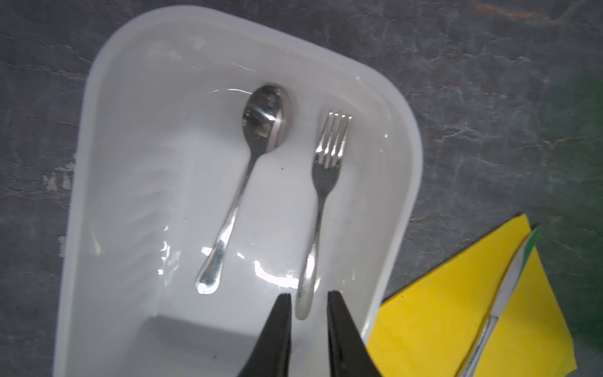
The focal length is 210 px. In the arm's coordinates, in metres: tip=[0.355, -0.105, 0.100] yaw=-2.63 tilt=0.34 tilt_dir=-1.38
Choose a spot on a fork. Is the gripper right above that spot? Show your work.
Fork: at (326, 170)
Going straight down, the gripper lands at: (291, 234)
Gap right in the image: about 0.029 m
Gap up in the image: about 0.050 m
Image right, in the arm's axes = (cos(yaw), sin(yaw)) = (cos(-2.63), sin(-2.63)) = (-0.872, -0.490)
Image up, in the arm's axes = (-sin(yaw), cos(yaw)) = (0.490, -0.872)
Move = gap right * image right + gap up * image up = 0.029 * (-0.872, -0.490) + 0.050 * (0.490, -0.872) = (-0.001, -0.058) m
New position = tip + move = (0.355, -0.105) + (-0.001, -0.058) = (0.354, -0.163) m
Length of the move = sqrt((-0.001)^2 + (-0.058)^2) = 0.058 m
Lined up (within 0.02 m)? 0.058 >= 0.02, so no
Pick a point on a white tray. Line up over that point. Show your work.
White tray: at (82, 195)
Going straight down, the gripper lands at: (291, 234)
Gap right in the image: about -0.103 m
Gap up in the image: about 0.045 m
Image right, in the arm's axes = (cos(yaw), sin(yaw)) = (cos(-2.63), sin(-2.63)) = (-0.872, -0.490)
Image up, in the arm's axes = (-sin(yaw), cos(yaw)) = (0.490, -0.872)
Move = gap right * image right + gap up * image up = -0.103 * (-0.872, -0.490) + 0.045 * (0.490, -0.872) = (0.112, 0.011) m
New position = tip + move = (0.355, -0.105) + (0.112, 0.011) = (0.467, -0.094) m
Length of the move = sqrt(0.112^2 + 0.011^2) = 0.113 m
Lined up already (within 0.02 m)? 0.113 >= 0.02, so no
